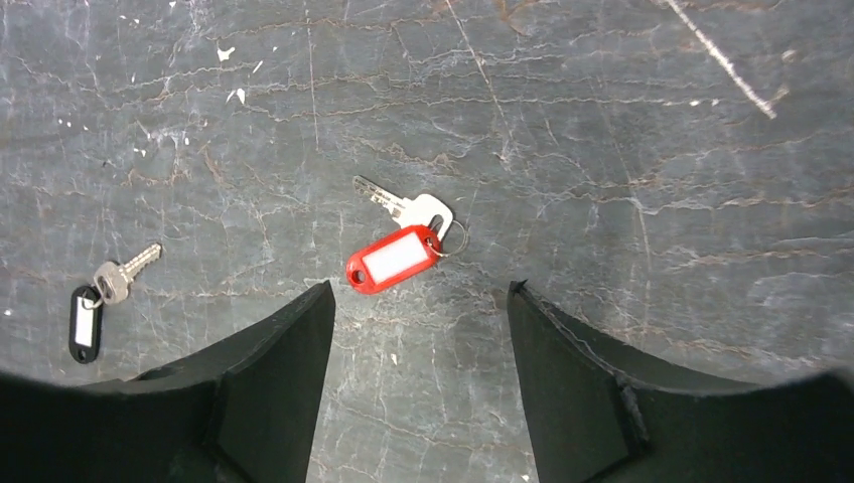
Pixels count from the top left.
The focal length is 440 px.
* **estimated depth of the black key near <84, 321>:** 26.0 centimetres.
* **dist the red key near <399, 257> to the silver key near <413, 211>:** 2.2 centimetres.
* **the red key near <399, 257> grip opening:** 2.1 centimetres.
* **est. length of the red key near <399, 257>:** 4.9 centimetres.
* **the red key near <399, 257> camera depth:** 20.1 centimetres.
